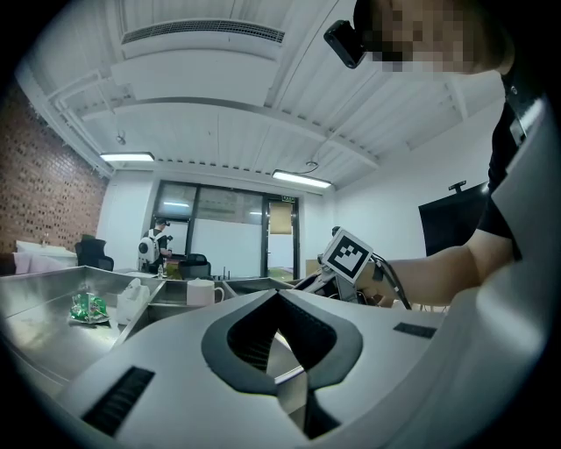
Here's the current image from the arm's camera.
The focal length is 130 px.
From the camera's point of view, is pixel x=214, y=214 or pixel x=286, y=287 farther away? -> Pixel x=214, y=214 is the more distant one.
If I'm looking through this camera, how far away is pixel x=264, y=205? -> Roughly 3.15 metres from the viewpoint.
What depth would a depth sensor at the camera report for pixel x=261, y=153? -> It's roughly 2.26 metres from the lens.
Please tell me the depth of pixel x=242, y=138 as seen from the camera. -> Close to 1.88 metres.
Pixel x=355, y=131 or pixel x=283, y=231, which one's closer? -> pixel x=355, y=131
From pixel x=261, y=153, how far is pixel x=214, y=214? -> That's roughly 1.59 metres.
